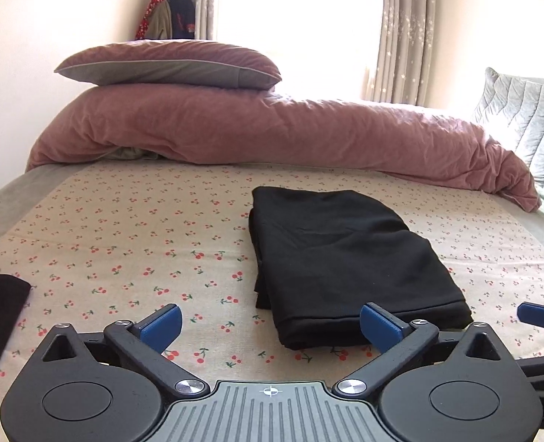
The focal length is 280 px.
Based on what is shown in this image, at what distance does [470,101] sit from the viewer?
155.9 cm

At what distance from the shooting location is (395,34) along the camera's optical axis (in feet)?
6.173

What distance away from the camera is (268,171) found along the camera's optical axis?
0.640 meters

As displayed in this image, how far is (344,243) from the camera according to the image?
360 millimetres

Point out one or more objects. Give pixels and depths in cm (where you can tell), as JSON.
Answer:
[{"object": "cherry-print sheet", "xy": [123, 242], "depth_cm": 35.8}, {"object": "rolled pink duvet", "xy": [272, 131], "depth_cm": 59.9}, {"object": "grey quilted cushion", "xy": [524, 119]}]

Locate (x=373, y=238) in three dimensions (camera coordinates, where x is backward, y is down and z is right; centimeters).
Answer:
(-37.2, 2.4, 14.3)

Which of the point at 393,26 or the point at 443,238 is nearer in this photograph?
the point at 443,238

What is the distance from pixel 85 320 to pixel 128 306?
54 mm

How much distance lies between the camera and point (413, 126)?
676 millimetres

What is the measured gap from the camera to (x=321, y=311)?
22.9 centimetres

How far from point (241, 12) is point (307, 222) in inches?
97.02

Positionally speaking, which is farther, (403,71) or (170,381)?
(403,71)

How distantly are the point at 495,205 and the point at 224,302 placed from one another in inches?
32.62

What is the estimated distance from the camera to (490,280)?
13.17 inches

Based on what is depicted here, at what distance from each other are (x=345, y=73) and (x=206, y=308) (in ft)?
8.213

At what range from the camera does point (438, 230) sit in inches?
18.36

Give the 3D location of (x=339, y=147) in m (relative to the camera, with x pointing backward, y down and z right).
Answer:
(-0.640, -0.178, 0.161)

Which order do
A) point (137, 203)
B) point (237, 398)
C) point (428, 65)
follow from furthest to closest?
point (428, 65) → point (137, 203) → point (237, 398)
